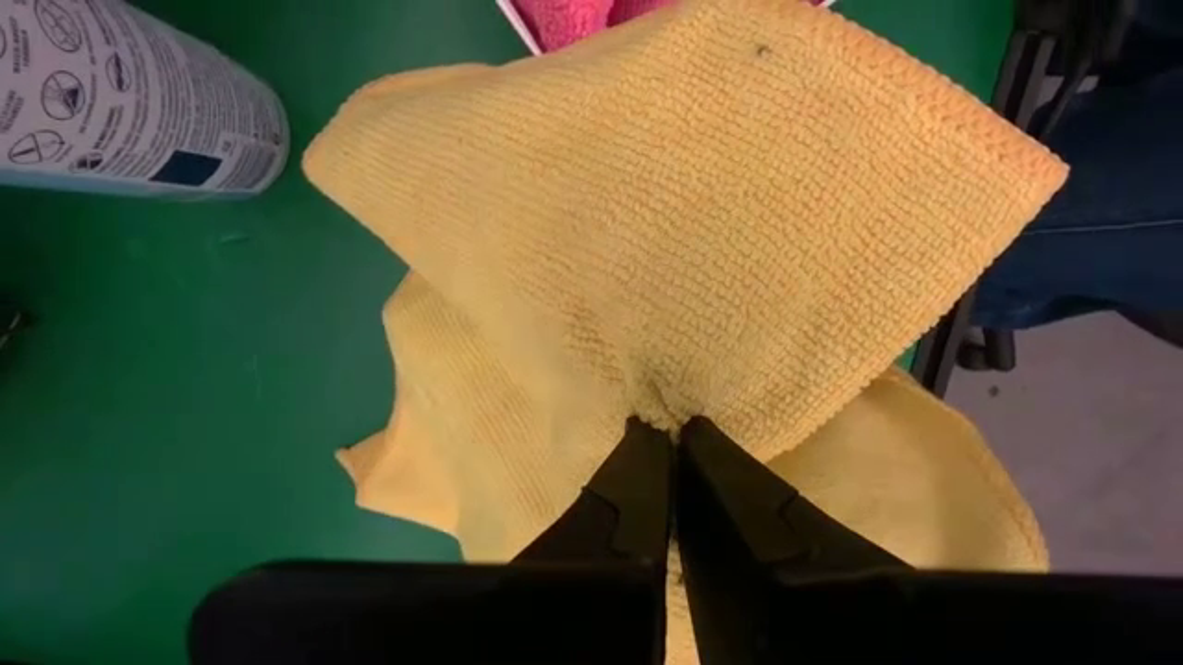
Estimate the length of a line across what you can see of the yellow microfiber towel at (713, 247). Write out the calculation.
Actual size ≈ 15.5 cm
Endpoints: (386, 332), (1057, 159)
Size in pixels = √((1057 - 386)² + (332 - 159)²) = 693 px
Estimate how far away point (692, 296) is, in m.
0.115
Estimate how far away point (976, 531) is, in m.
0.142
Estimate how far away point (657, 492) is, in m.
0.073
